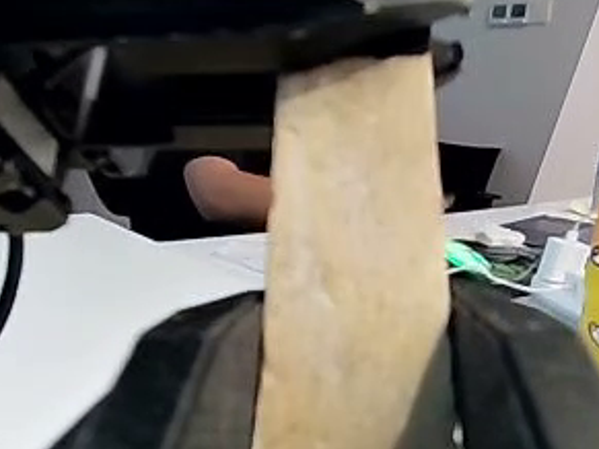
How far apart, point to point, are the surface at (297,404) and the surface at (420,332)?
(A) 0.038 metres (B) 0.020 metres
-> B
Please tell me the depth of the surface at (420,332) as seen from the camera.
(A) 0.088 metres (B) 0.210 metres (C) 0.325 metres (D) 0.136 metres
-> A
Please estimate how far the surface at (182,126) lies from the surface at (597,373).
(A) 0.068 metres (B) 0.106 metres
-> B
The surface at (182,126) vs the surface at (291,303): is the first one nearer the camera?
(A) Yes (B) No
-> B
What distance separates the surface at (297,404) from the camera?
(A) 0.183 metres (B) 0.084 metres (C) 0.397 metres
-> B
